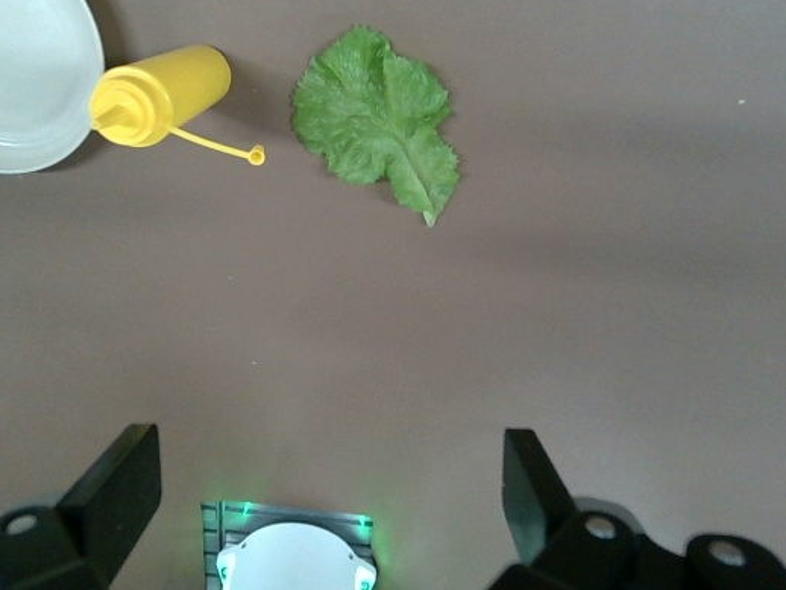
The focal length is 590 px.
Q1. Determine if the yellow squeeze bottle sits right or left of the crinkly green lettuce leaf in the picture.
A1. Left.

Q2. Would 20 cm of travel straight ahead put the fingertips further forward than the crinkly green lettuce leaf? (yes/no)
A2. No.

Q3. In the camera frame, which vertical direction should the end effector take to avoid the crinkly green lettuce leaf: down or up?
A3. Down.

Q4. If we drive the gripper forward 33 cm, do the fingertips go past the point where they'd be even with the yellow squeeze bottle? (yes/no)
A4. Yes.

